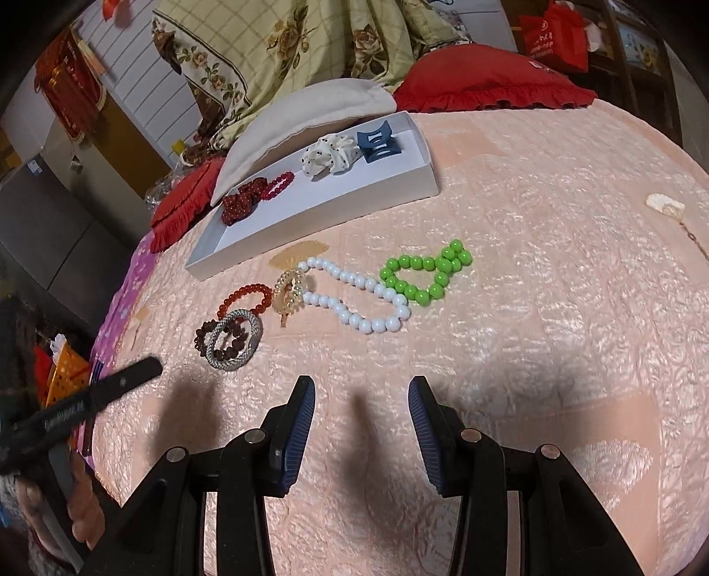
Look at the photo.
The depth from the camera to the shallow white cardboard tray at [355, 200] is 24 cm.
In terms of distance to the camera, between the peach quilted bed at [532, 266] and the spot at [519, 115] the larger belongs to the spot at [519, 115].
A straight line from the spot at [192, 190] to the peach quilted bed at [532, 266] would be 66 cm long.
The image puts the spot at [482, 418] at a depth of 12 cm.
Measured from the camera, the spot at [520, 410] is 11 cm away.
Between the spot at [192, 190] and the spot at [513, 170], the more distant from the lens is the spot at [192, 190].
